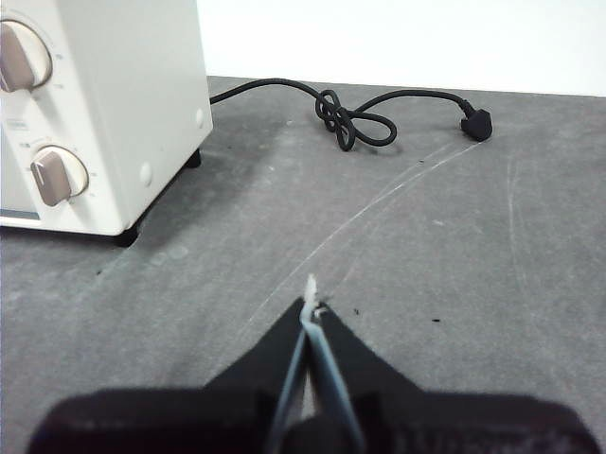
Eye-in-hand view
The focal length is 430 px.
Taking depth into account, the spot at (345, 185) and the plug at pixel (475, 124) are 20.0cm apart.
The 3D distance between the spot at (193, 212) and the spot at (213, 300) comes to 11.9cm.
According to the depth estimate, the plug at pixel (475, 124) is 51.6cm from the camera.
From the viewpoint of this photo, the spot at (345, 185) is 43.5cm away.
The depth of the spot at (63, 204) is 30.0cm.
